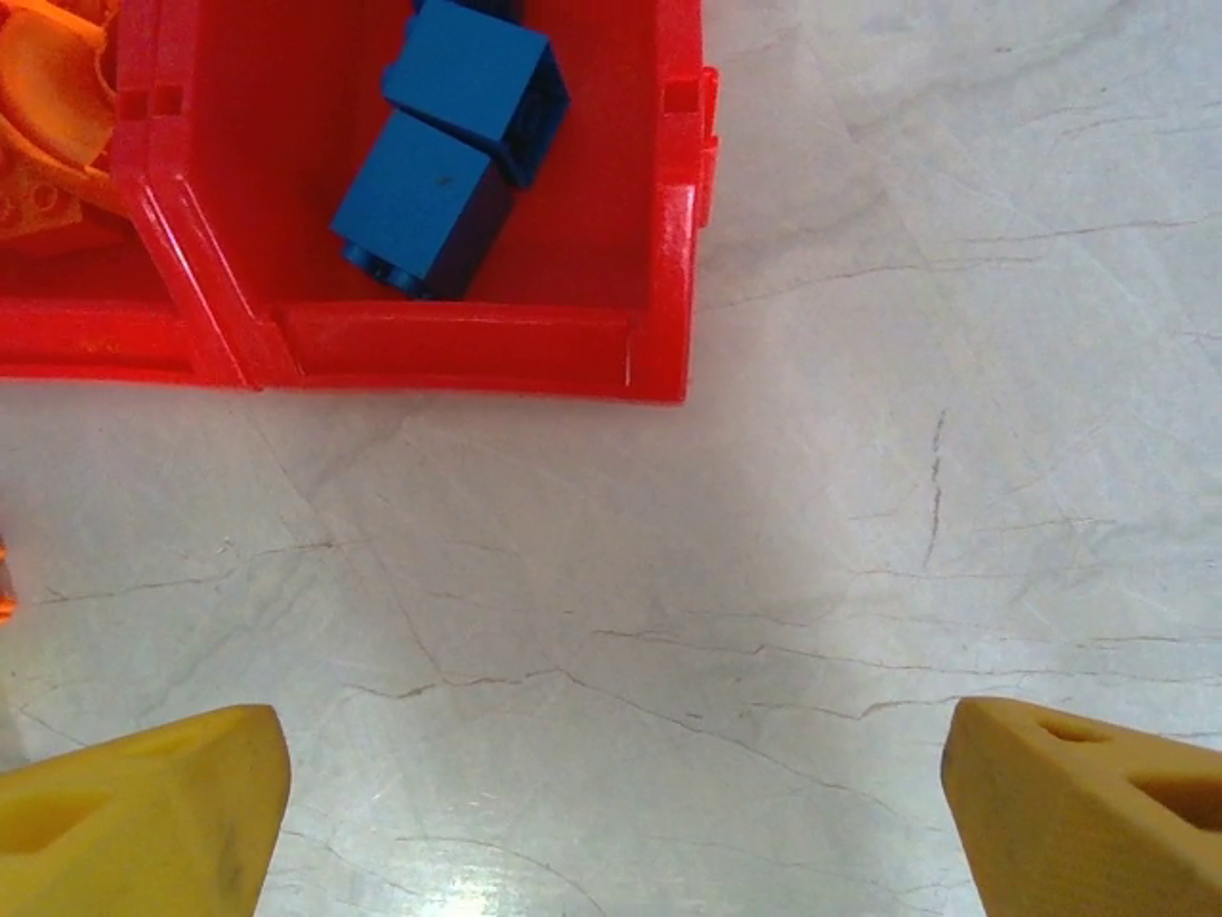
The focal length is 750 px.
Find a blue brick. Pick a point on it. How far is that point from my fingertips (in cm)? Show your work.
Where the fingertips would meet: at (614, 744), depth ≈ 9.3 cm
Blue brick: at (426, 209), depth ≈ 20.2 cm
Forward = object depth − fingertip depth = 20.2 − 9.3 = 10.9 cm
Right of the fingertips ≈ -4.9 cm
Down from the fingertips ≈ -10.3 cm
Straight-line distance = √(forward² + right² + down²) = √(10.9² + (-4.9)² + (-10.3)²) = 15.8 cm
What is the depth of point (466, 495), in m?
0.234
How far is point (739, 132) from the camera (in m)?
0.229
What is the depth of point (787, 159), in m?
0.227
